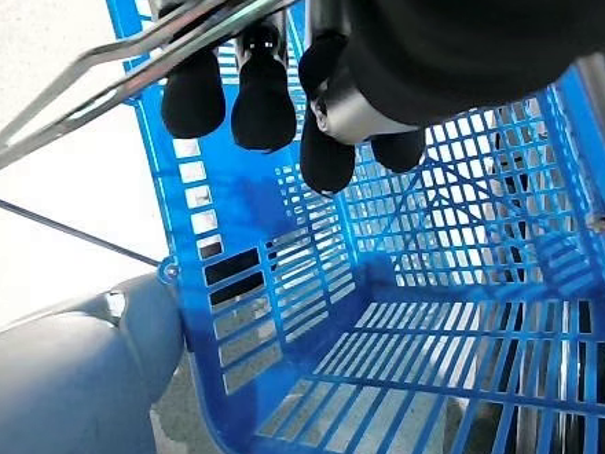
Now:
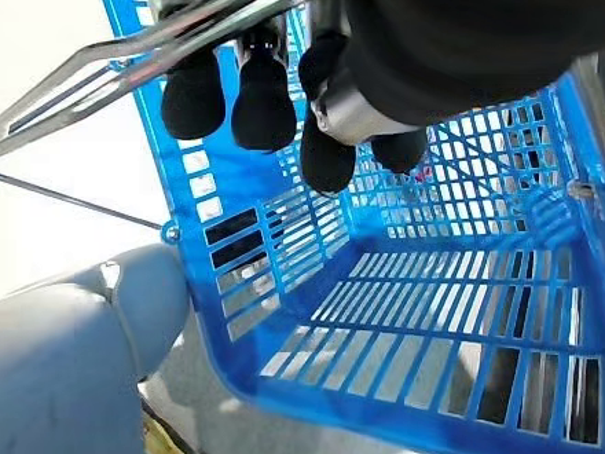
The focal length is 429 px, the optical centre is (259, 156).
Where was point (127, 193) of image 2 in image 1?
[121, 221]
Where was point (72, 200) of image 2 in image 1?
[65, 228]
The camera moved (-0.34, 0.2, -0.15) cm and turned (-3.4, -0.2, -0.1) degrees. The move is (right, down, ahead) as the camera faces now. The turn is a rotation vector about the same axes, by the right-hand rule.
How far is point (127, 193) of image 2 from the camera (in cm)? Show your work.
Match in image 1: (121, 221)
Lens distortion: small
With the camera's turn undone = (121, 221) rotated by (3.4, 0.2, 0.1) degrees = (124, 195)
Disparity in x = 124 - 127 = -3 px, too small to triangulate
Estimated depth: about 56.8 cm
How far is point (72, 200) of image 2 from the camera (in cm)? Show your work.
Match in image 1: (65, 228)
Lens distortion: small
With the camera's turn undone = (65, 228) rotated by (3.4, 0.2, 0.1) degrees = (68, 202)
Disparity in x = 68 - 72 = -4 px, too small to triangulate
Estimated depth: about 53.9 cm
